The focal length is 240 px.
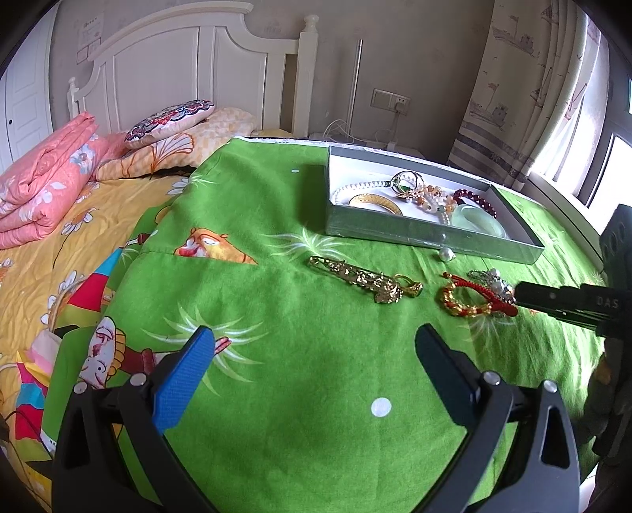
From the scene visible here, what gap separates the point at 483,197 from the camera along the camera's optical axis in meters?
0.336

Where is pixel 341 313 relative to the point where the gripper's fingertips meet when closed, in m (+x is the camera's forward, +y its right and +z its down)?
(0.031, 0.018, 0.001)

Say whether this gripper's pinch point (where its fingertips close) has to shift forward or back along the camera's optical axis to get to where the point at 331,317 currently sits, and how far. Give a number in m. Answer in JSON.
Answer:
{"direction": "forward", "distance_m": 0.029}

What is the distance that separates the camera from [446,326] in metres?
0.157

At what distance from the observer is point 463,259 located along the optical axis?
0.218m

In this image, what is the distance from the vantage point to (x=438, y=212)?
0.271m

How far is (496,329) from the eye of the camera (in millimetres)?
158

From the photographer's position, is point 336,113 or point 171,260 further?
point 336,113

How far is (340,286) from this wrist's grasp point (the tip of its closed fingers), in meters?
0.053

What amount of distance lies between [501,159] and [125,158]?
1359mm

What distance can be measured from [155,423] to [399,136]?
47.34 inches

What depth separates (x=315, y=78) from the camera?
81.9 cm

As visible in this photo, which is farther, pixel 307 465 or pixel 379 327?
pixel 379 327

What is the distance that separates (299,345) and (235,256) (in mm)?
88

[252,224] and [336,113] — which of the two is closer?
[252,224]

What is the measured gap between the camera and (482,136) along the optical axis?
644mm

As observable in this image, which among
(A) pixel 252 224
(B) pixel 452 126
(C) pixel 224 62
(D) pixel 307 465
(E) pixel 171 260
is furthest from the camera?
(B) pixel 452 126

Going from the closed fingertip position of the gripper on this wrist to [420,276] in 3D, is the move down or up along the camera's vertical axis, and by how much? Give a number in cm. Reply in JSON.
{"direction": "up", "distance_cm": 2.1}

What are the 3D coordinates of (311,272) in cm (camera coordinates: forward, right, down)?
(18.4, -0.3, 0.9)

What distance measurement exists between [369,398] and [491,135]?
94.7 centimetres

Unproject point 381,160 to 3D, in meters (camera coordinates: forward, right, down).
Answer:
(0.329, 0.097, -0.147)

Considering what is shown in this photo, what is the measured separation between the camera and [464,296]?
181 millimetres

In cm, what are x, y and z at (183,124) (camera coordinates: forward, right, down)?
(63.9, -44.2, -45.8)

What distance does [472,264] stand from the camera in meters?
0.215

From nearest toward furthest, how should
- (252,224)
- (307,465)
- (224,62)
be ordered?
(307,465) < (252,224) < (224,62)

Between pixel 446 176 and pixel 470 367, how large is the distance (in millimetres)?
351

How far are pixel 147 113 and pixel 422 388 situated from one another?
142.4 cm
